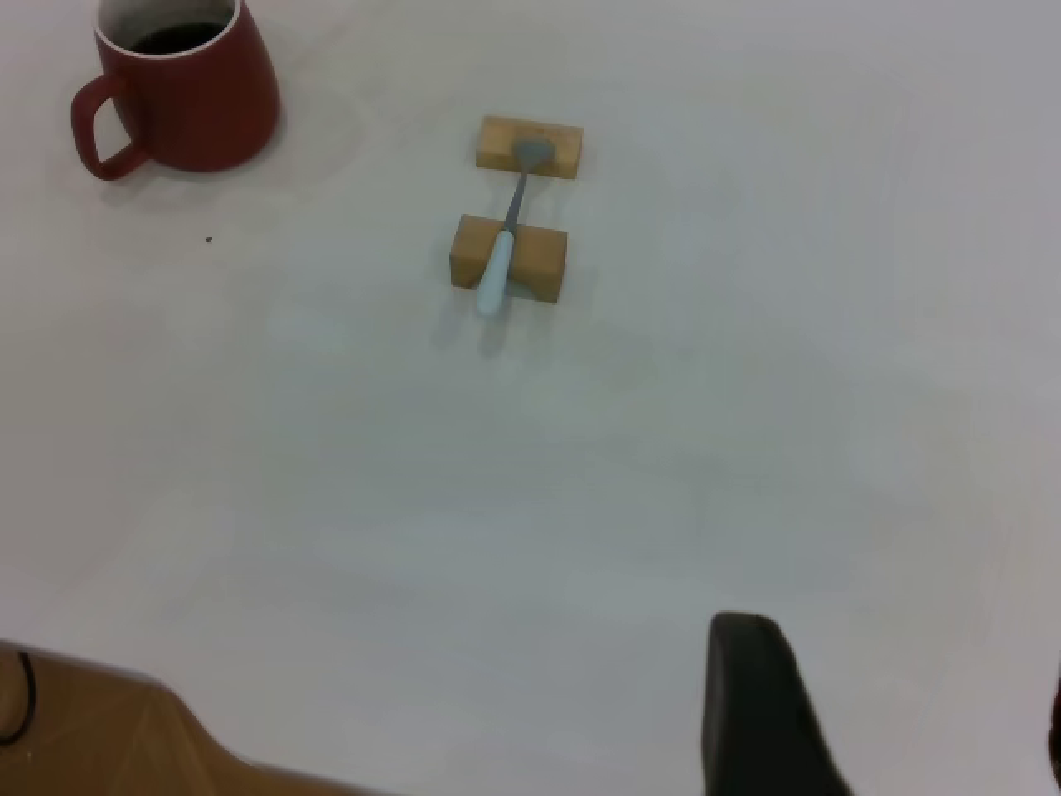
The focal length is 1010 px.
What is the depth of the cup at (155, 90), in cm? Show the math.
True size ≈ 10.7 cm
Edges: (80, 90), (277, 90)
Size in the image = 277 − 80 = 197 px
Depth = focal length × true size ÷ size in the image = 1010 × 10.7 ÷ 197 = 54.9 cm
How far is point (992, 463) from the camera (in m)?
0.522
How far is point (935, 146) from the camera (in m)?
0.627
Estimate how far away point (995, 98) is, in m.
0.649
